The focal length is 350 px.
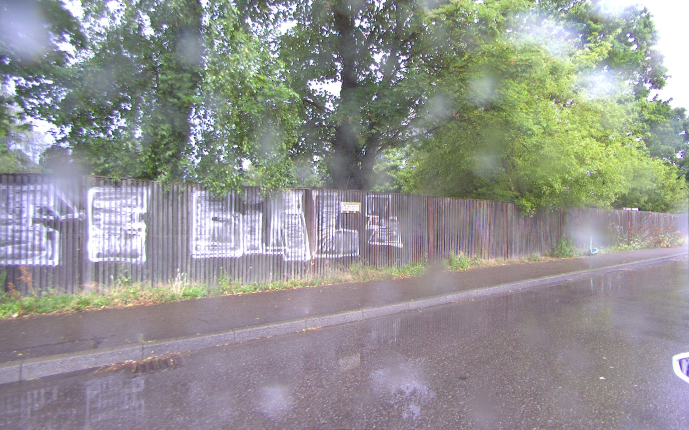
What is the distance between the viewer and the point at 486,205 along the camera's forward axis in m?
12.0

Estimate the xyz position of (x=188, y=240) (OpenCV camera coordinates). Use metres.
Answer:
(-2.97, 0.42, 6.62)

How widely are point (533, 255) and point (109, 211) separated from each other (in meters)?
12.9

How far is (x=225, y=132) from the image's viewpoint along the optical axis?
20.0 ft

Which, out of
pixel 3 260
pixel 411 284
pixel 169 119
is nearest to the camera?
pixel 3 260

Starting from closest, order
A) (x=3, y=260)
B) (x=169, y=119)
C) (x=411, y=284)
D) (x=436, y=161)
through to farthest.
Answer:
(x=3, y=260) → (x=169, y=119) → (x=411, y=284) → (x=436, y=161)

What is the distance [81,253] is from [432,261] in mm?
7791

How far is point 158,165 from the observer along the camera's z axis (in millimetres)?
6520

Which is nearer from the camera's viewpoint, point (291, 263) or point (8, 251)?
point (8, 251)

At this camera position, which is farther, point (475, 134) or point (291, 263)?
point (475, 134)

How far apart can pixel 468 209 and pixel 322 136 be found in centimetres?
518

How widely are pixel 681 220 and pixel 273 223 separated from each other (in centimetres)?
3365

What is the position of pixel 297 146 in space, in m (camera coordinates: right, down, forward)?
(-1.48, -2.03, 10.53)

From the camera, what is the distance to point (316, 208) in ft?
26.2

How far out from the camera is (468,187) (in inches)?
583

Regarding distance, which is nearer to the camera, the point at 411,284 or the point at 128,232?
the point at 128,232

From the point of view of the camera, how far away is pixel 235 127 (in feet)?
20.1

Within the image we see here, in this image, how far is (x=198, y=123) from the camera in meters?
6.81

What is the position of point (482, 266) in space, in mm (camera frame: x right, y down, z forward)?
(3965, 1366, 10376)

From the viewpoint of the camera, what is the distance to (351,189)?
8601mm

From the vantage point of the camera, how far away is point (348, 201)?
8482 millimetres

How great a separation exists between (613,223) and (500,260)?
1173 centimetres

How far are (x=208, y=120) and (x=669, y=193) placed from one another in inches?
1588
